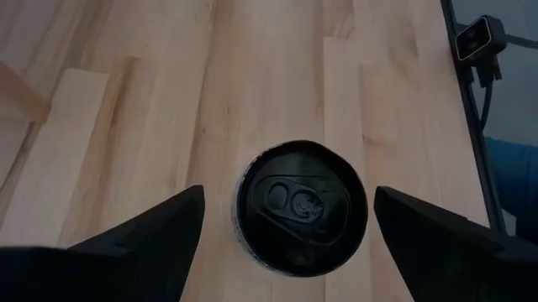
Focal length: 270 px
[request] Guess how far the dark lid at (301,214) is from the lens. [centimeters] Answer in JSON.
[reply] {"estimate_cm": 11.0}
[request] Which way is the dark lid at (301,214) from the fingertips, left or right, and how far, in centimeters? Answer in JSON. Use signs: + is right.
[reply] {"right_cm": 0.2}
